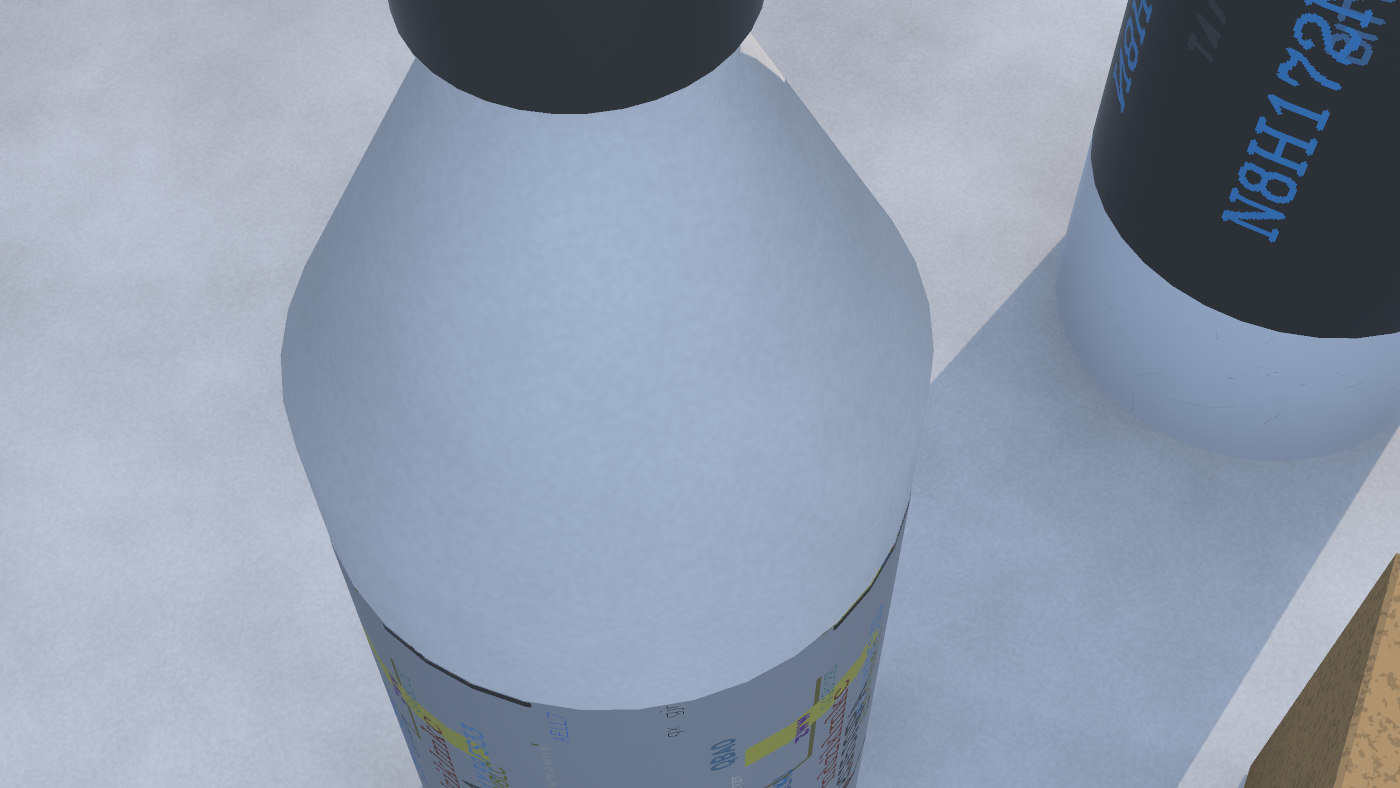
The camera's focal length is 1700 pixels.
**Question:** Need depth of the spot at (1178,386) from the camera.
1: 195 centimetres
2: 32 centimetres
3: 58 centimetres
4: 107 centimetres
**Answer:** 2

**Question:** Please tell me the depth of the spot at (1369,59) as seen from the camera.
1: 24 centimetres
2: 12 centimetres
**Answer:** 1

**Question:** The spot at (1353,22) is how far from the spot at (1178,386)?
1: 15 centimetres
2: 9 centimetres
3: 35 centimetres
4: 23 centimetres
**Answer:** 2

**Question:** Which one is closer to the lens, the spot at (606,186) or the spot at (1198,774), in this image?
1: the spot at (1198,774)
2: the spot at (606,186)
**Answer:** 2

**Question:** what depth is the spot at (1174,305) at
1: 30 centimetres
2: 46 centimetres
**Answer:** 1

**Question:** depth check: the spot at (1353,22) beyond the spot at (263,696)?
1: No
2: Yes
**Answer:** 1

